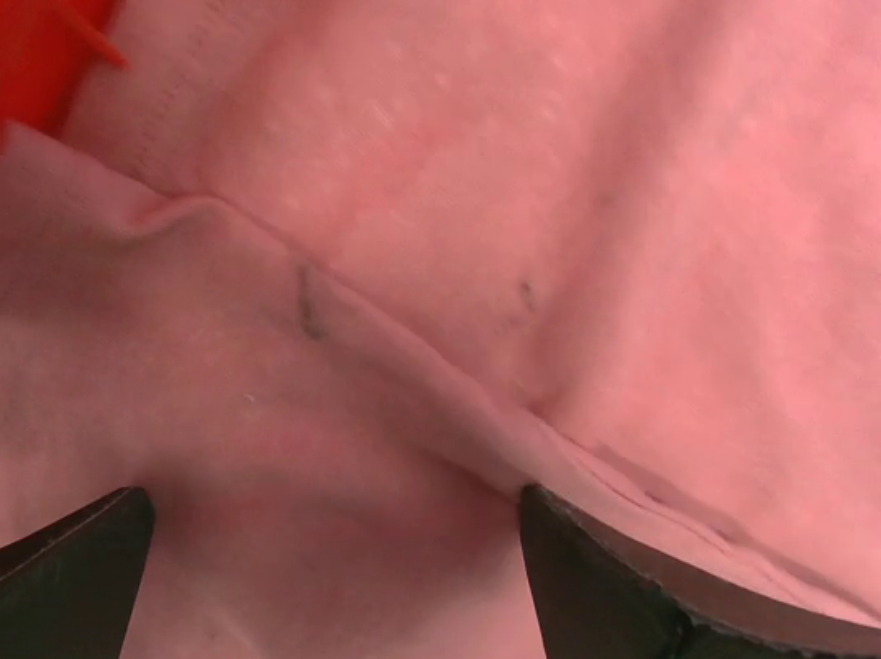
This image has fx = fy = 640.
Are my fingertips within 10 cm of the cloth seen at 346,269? yep
